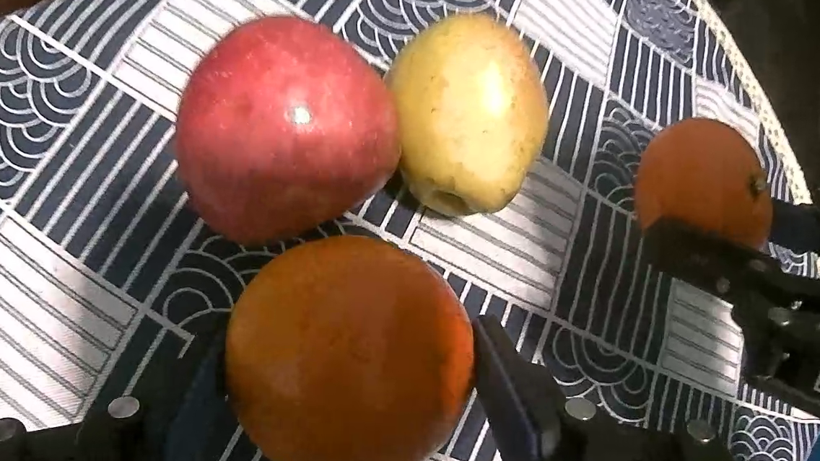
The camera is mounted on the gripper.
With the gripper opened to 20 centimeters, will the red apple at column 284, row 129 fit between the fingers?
Yep.

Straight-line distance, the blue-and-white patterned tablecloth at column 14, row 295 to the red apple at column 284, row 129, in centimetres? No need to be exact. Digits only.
13

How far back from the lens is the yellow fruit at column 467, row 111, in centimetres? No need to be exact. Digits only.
14

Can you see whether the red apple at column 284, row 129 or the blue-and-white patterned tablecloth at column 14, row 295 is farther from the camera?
blue-and-white patterned tablecloth

